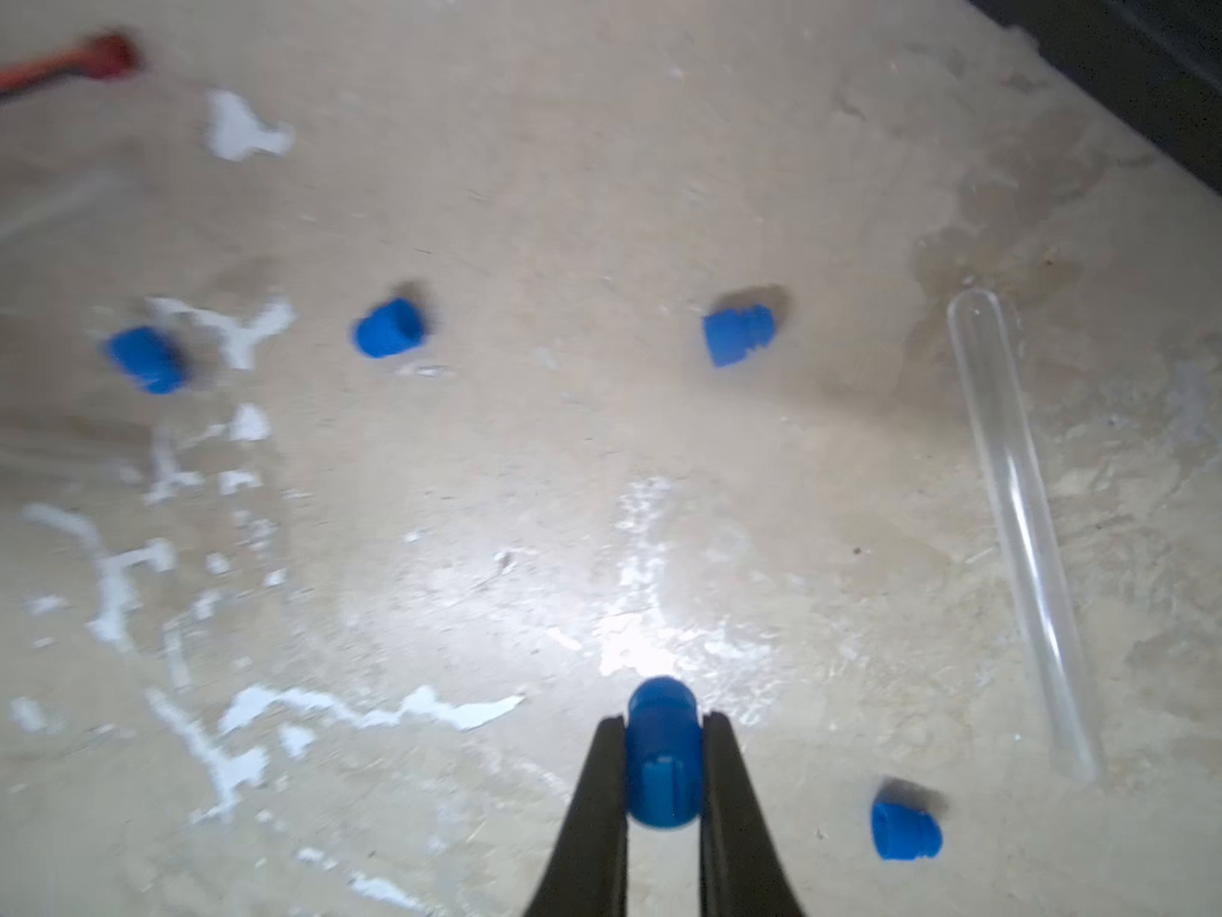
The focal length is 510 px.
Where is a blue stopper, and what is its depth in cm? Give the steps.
Pixel: (665, 733)
Edges: (626, 752), (702, 752)
Apparent size = 702 - 626 = 76 px
Actual size ≈ 1.3 cm
Distance from the camera = focal length * actual size / apparent size = 510 * 1.3 / 76 = 8.7 cm
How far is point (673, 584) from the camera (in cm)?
18.6
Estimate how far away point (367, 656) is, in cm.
21.0
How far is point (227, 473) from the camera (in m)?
0.20
